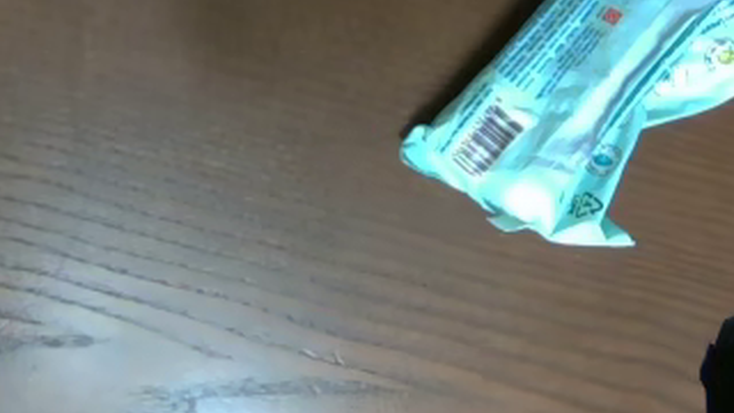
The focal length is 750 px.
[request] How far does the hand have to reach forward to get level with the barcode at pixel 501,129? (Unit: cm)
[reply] approx. 14.4 centimetres
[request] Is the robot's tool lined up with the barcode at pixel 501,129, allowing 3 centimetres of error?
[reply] no
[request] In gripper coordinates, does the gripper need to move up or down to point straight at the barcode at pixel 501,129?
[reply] down
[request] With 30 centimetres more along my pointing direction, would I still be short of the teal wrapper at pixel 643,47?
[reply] no
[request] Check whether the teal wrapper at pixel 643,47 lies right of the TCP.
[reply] yes
